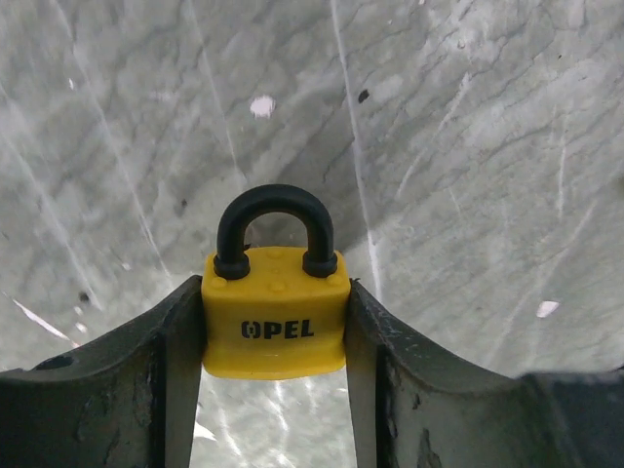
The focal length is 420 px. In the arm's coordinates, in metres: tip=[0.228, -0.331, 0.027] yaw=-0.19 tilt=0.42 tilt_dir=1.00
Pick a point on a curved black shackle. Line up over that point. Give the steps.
Curved black shackle: pixel (270, 199)
Spot straight below the gripper: (279, 285)
Gap right in the picture ≈ -0.004 m
Gap up in the picture ≈ 0.041 m
Picture right, in the arm's axes = (cos(yaw), sin(yaw)) = (cos(-0.19), sin(-0.19)) = (0.982, -0.189)
Picture up, in the arm's axes = (-sin(yaw), cos(yaw)) = (0.189, 0.982)
Move = gap right · picture right + gap up · picture up = -0.004 · (0.982, -0.189) + 0.041 · (0.189, 0.982) = (0.004, 0.041) m
New position = tip + move = (0.228, -0.331) + (0.004, 0.041) = (0.232, -0.290) m
Length of the move = √(0.004² + 0.041²) = 0.041 m
Lined up before the move (within 0.02 m)? 0.041 ≥ 0.02, so no
